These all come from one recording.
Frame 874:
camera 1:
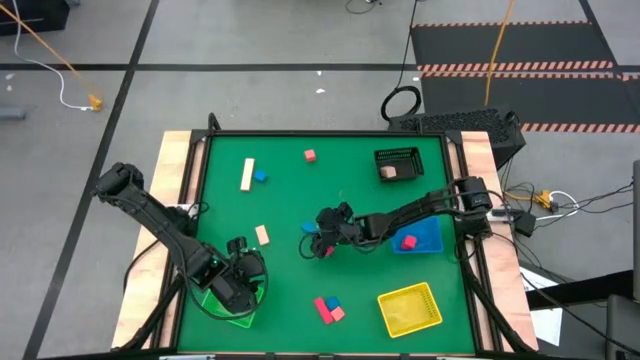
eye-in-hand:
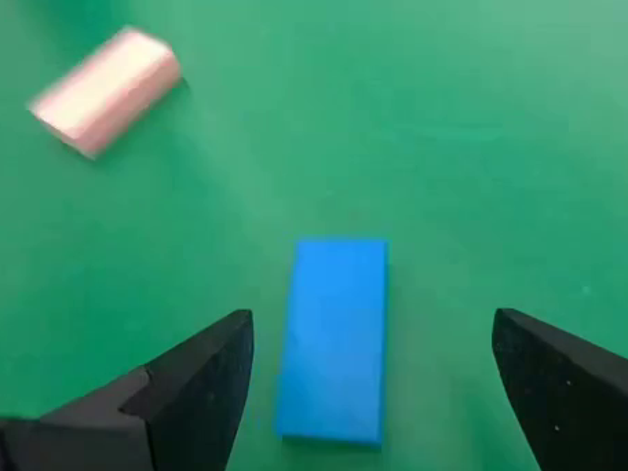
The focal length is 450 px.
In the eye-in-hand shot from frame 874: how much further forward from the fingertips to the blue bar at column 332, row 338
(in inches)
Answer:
0.6 in.
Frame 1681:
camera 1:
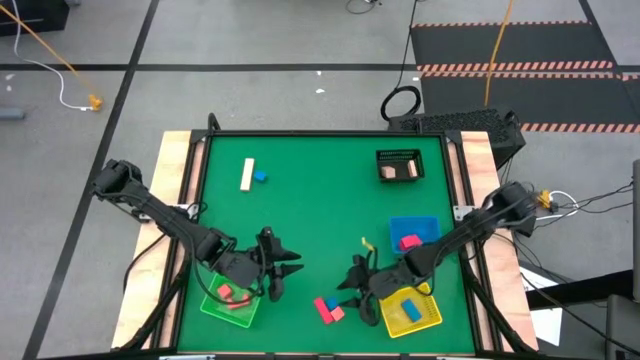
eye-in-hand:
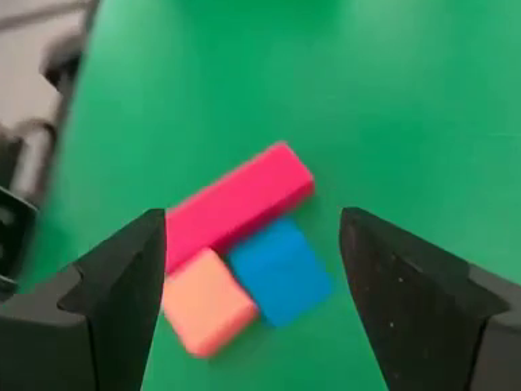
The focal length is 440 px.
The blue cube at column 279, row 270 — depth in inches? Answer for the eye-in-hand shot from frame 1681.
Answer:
6.7 in.
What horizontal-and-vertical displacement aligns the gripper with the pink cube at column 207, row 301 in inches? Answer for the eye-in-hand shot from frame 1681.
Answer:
Left by 0.4 in, down by 2.4 in.
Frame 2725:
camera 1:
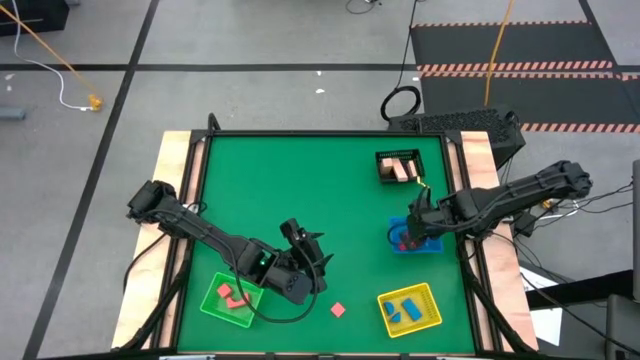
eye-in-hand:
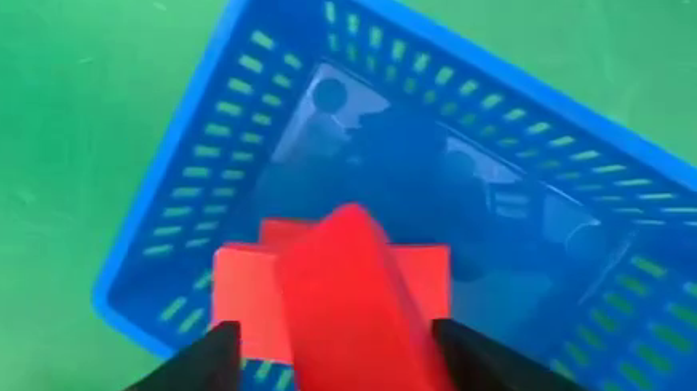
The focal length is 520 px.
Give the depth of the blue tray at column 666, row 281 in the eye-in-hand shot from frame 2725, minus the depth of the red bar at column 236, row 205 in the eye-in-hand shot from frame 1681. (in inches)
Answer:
-1.6 in.
